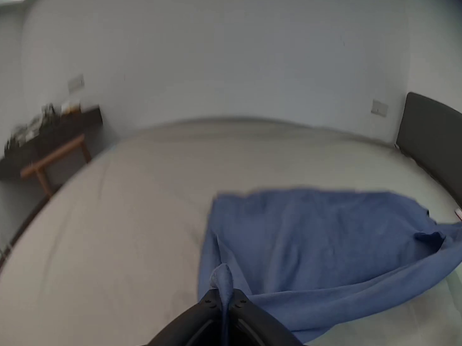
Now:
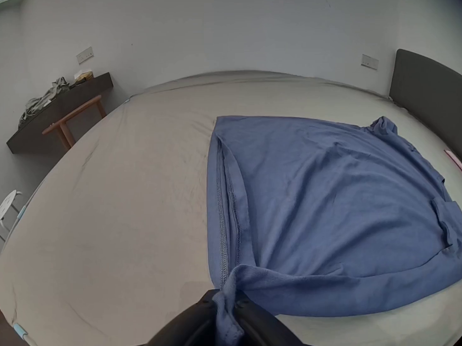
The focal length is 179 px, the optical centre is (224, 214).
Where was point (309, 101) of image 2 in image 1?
[325, 180]
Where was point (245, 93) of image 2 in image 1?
[247, 164]
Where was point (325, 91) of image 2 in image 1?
[337, 153]
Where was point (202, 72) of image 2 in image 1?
[198, 117]
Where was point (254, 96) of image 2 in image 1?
[259, 171]
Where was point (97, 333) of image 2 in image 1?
out of view
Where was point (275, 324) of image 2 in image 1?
on the gripper
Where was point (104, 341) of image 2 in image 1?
out of view
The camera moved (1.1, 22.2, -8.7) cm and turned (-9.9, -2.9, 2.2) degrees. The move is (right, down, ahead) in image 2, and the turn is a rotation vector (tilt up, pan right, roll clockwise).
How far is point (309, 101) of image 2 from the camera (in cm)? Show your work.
In image 1: (325, 180)
Lens distortion: too large to triangulate
Estimated depth: about 53.6 cm
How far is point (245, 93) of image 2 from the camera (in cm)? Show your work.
In image 1: (247, 164)
Lens distortion: too large to triangulate
Estimated depth: about 60.7 cm
